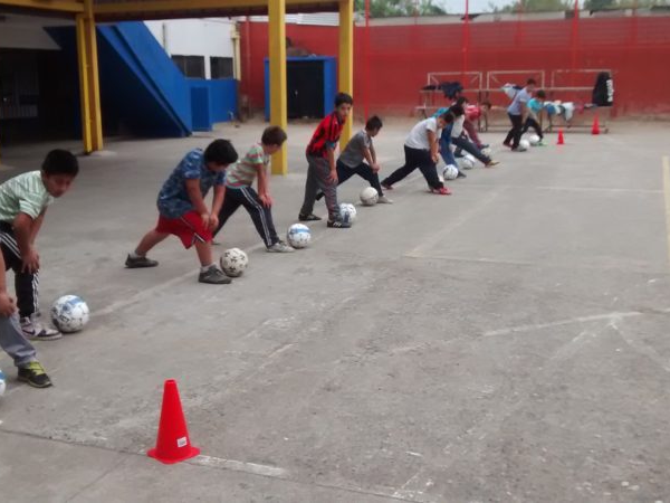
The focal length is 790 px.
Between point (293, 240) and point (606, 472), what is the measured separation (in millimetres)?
5465

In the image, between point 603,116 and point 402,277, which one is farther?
point 603,116

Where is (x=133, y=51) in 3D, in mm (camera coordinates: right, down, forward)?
(-5510, -5450, 21388)

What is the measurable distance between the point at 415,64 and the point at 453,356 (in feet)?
83.1

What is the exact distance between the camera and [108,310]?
6527mm

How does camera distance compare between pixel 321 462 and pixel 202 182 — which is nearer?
pixel 321 462

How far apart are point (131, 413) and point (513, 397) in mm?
2254

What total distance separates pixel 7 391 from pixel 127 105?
2015 cm

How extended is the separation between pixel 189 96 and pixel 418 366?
20601 millimetres

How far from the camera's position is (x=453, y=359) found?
17.7 feet

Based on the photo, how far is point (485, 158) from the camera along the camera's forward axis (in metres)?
16.2

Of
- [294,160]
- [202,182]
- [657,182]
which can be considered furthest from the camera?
[294,160]

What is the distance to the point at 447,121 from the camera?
1309 centimetres

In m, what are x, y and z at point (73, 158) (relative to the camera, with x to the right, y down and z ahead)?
(-1.76, -0.63, 5.26)

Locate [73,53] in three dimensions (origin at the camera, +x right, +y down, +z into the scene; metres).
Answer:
(-7.68, -5.82, 22.91)

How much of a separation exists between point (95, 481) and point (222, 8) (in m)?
14.8

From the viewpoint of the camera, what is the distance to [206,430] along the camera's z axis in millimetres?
4285

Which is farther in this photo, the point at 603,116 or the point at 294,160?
the point at 603,116

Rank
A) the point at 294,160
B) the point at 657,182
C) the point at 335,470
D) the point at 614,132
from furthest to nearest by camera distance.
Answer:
the point at 614,132, the point at 294,160, the point at 657,182, the point at 335,470

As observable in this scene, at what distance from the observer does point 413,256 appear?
335 inches

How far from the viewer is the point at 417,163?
13052 mm

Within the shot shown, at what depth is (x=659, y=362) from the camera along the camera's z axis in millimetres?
5304

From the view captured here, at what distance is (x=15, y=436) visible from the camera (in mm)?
4202
